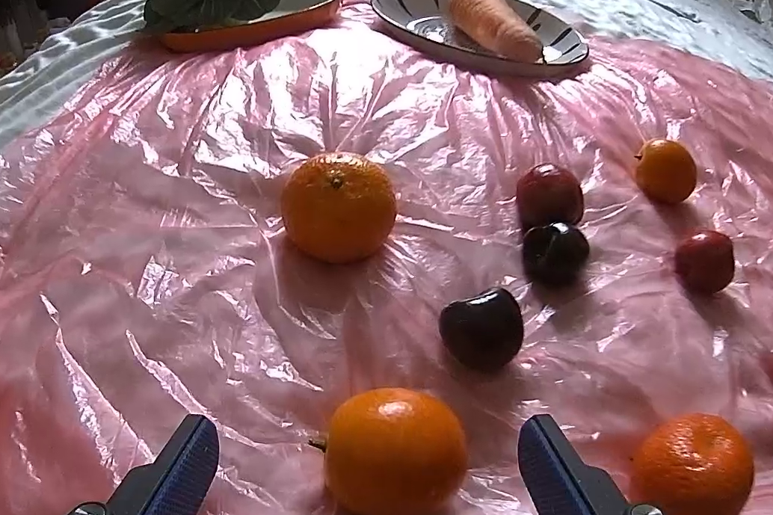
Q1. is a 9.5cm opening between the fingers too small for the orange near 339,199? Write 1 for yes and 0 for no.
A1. 0

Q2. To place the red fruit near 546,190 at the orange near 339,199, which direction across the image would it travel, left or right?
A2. left

